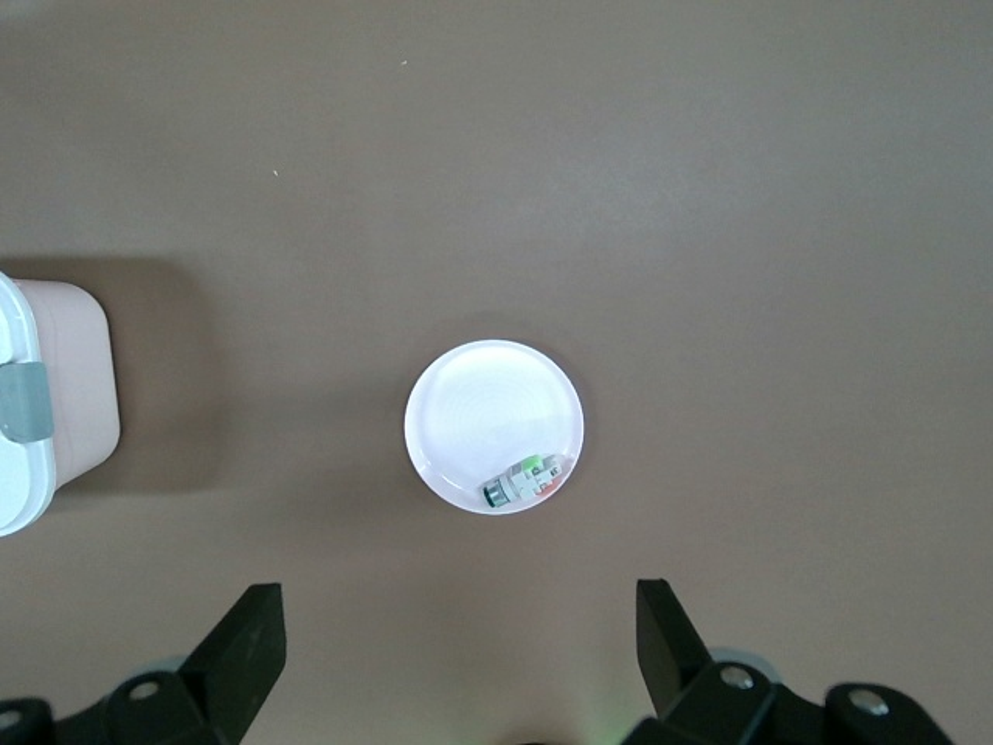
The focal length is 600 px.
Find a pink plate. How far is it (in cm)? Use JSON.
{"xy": [467, 407], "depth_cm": 63.1}
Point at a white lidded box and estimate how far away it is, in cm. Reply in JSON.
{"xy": [47, 404], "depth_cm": 49.7}
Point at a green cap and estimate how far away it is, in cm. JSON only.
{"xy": [495, 495], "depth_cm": 61.8}
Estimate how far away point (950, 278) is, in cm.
59.9
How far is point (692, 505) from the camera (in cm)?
64.4
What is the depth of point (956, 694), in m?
0.669
